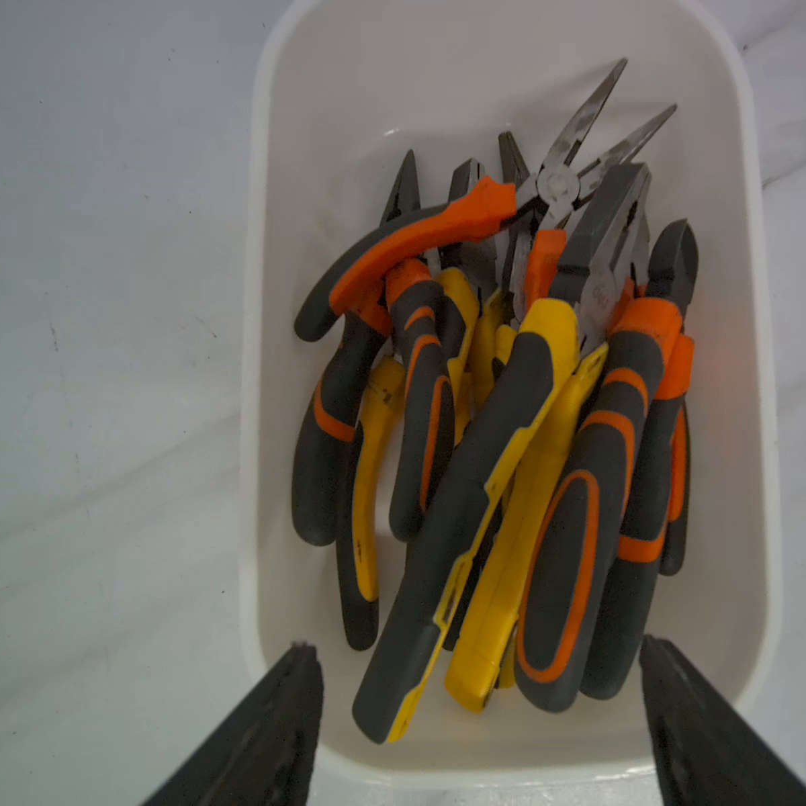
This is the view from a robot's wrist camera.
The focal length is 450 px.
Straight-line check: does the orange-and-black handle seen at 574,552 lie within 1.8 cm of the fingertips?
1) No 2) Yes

1

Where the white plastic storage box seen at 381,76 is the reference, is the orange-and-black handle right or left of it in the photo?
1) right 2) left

1

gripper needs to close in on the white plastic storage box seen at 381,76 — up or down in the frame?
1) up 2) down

1

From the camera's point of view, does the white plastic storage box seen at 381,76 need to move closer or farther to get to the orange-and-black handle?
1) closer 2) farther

1

